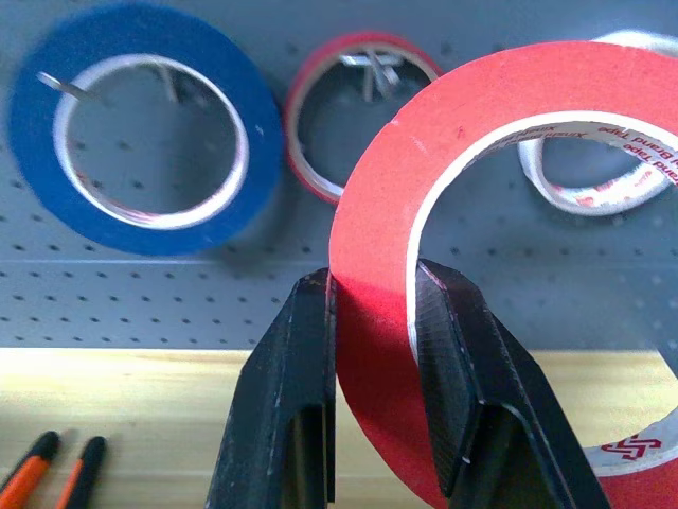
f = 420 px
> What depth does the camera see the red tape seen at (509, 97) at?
That's 0.092 m.
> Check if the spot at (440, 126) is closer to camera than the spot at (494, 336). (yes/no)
no
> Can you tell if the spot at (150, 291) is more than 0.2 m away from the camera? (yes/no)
yes
